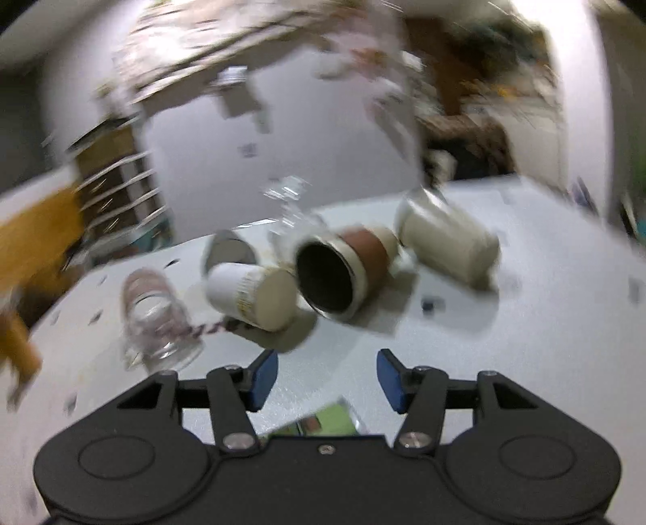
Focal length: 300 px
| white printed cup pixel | 252,295 |
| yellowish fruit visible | no |
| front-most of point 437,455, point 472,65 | point 437,455 |
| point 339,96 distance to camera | 975 millimeters |
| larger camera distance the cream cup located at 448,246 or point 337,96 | point 337,96 |
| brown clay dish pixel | no brown clay dish visible |
